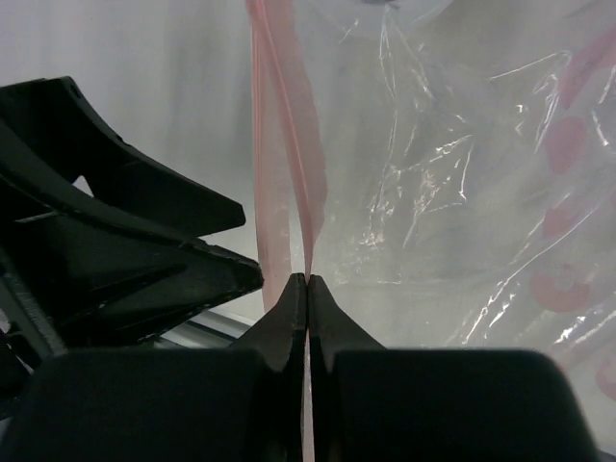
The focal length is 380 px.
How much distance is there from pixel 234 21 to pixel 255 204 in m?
0.143

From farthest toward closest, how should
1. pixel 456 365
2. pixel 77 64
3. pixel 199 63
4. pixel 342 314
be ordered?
pixel 77 64, pixel 199 63, pixel 342 314, pixel 456 365

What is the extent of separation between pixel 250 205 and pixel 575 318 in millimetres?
248

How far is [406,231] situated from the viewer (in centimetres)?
27.3

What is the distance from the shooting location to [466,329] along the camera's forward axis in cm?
27.1

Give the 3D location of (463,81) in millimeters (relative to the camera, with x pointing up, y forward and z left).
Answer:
(100, 242, -98)

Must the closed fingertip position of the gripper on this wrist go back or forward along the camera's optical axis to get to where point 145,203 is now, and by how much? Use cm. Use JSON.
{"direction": "forward", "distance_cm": 6.6}

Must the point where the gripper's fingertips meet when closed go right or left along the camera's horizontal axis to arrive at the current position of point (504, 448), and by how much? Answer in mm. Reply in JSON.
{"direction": "right", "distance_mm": 17}

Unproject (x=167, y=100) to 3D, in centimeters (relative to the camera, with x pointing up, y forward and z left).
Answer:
(11.7, 32.6, 12.5)

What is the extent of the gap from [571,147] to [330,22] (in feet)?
0.586

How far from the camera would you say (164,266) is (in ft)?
0.496

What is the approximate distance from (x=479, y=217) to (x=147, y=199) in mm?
211

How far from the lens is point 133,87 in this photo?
33.7 centimetres

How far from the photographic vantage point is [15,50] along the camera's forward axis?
1.251 ft

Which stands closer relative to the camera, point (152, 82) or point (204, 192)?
point (204, 192)

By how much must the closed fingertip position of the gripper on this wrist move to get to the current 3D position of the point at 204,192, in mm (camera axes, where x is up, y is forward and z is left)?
(45, 73, 62)

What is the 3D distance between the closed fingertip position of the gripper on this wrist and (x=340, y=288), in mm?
154

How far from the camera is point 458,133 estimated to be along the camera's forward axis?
9.81 inches

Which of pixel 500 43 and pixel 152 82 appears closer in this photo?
pixel 500 43

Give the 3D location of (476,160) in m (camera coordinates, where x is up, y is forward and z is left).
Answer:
(0.050, 0.248, -0.109)

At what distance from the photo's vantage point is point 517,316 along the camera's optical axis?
0.841 ft

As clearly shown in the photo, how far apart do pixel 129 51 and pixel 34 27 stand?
0.123 meters

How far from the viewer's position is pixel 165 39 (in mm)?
316

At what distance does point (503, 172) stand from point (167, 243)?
210 mm

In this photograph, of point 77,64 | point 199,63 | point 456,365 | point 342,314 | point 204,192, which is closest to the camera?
point 456,365

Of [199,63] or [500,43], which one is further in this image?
[199,63]

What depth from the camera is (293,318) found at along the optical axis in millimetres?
99
